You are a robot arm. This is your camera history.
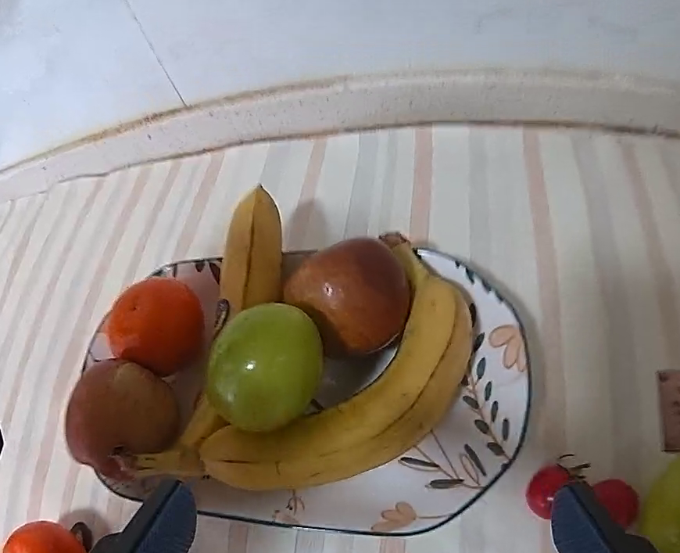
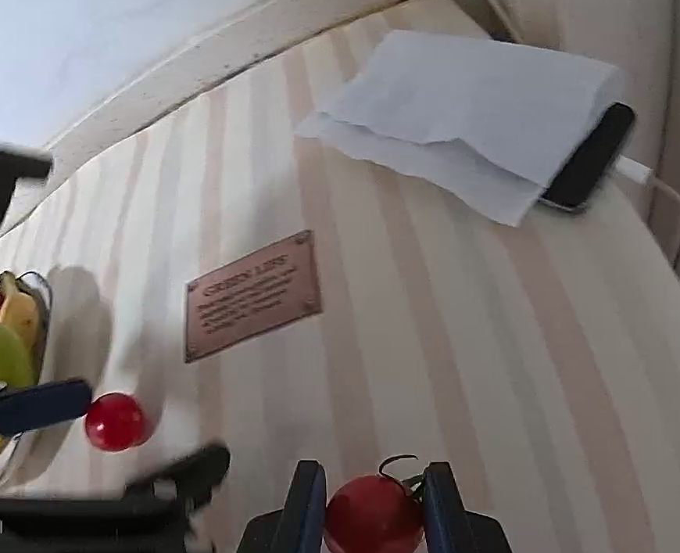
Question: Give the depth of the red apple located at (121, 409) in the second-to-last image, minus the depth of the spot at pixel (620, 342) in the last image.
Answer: 0.073 m

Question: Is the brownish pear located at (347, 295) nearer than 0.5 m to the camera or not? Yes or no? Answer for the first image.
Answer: Yes

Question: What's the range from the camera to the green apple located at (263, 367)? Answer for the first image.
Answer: 0.200 m

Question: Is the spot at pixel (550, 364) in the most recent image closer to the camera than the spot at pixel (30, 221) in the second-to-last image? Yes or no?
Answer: Yes

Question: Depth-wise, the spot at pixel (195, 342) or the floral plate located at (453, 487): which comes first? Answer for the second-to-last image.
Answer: The floral plate located at (453, 487)

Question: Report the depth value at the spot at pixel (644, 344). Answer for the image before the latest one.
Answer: 0.241 m

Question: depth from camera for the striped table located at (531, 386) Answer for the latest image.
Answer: 0.154 m

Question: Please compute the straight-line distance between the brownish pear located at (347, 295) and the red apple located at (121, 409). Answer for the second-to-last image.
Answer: 0.129 m

